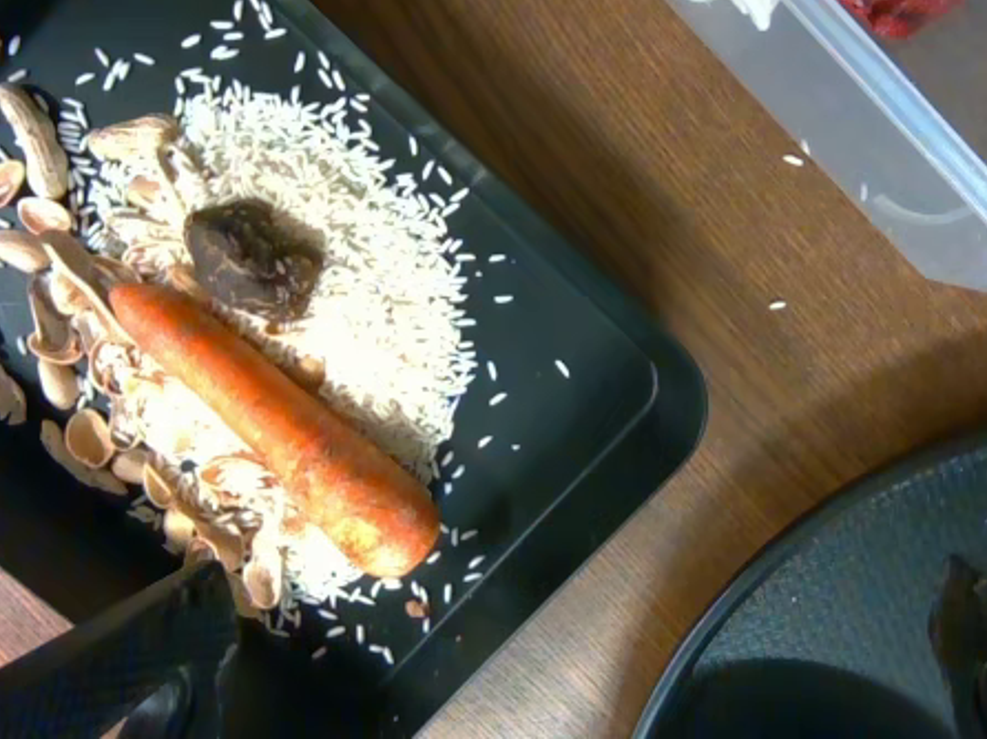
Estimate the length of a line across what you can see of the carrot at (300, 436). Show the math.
Real span ≈ 12.6 cm
Endpoints: (147, 283), (422, 558)
Span in pixels = √((422 − 147)² + (558 − 283)²) = 389 px
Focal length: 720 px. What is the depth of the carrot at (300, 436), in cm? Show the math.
Distance from the camera = focal length × real span / span in pixels = 720 × 12.6 / 389 = 23.3 cm
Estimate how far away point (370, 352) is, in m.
0.242
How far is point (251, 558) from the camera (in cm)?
24.7
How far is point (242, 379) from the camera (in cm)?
22.6
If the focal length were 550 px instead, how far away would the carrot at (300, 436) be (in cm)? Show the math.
Distance from the camera = focal length × real span / span in pixels = 550 × 12.6 / 389 = 17.8 cm
